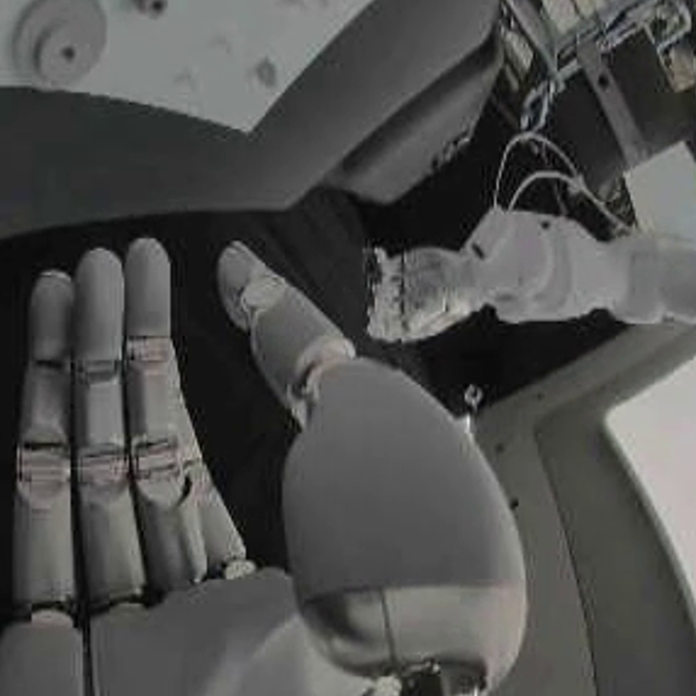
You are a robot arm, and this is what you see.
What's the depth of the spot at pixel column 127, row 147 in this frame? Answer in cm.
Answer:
Around 25.4 centimeters.
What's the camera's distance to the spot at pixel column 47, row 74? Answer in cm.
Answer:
I'd estimate 11.1 centimeters.
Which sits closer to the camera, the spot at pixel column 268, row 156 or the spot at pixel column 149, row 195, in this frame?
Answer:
It's the spot at pixel column 149, row 195.
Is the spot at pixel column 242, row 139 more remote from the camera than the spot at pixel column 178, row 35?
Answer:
Yes
